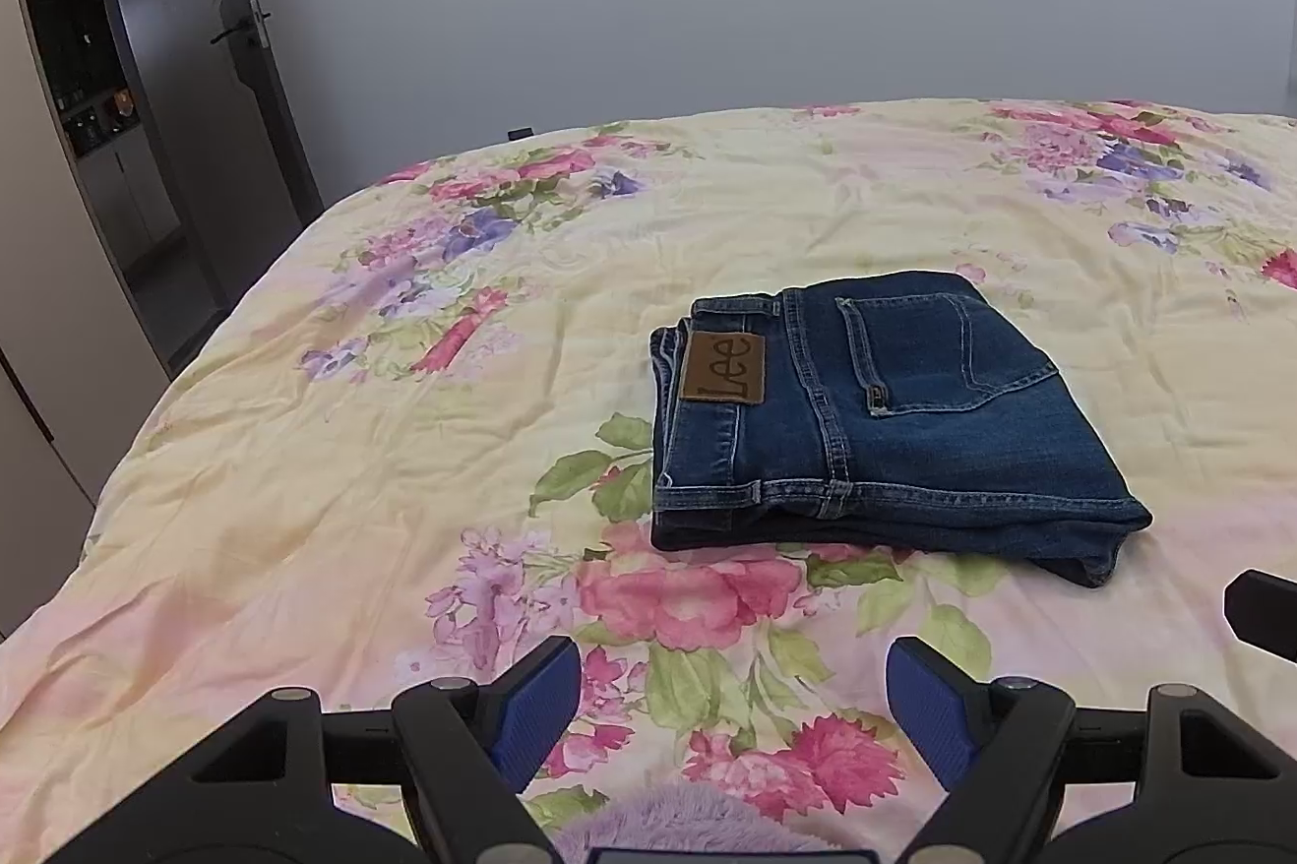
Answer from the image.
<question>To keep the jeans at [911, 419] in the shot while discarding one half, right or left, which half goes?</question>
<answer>left</answer>
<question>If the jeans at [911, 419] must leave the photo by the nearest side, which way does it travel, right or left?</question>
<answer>right</answer>
